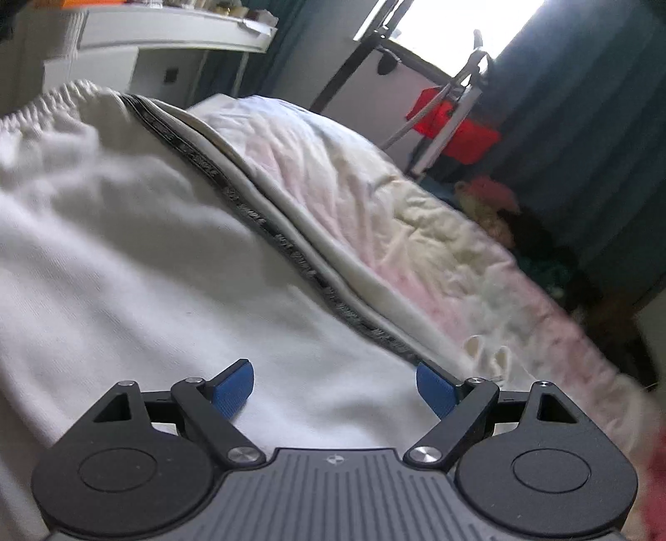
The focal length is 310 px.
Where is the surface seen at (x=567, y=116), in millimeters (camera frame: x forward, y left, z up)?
(979, -1101, 783)

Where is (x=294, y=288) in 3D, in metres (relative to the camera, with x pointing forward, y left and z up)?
(0.231, 0.029, -0.004)

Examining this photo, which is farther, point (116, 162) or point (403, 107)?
point (403, 107)

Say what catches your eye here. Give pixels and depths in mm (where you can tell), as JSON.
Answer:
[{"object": "white garment", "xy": [124, 258], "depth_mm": 158}, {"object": "white desk", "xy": [166, 33]}]

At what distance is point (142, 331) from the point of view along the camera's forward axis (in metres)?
0.148

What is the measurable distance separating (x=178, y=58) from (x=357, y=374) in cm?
177.2

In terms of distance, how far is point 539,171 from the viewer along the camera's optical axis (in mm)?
1206

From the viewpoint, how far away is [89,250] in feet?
0.468

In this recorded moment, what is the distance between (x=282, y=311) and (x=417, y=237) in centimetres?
29.8

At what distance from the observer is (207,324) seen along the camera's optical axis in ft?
0.585

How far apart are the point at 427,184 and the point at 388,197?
884 millimetres

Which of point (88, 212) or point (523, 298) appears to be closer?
point (88, 212)

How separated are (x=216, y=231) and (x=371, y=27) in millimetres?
1629

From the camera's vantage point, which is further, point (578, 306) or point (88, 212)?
point (578, 306)

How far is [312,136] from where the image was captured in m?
0.453

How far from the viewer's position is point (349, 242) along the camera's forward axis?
359 mm

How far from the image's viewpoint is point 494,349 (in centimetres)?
38.7

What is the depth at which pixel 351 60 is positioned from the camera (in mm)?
734
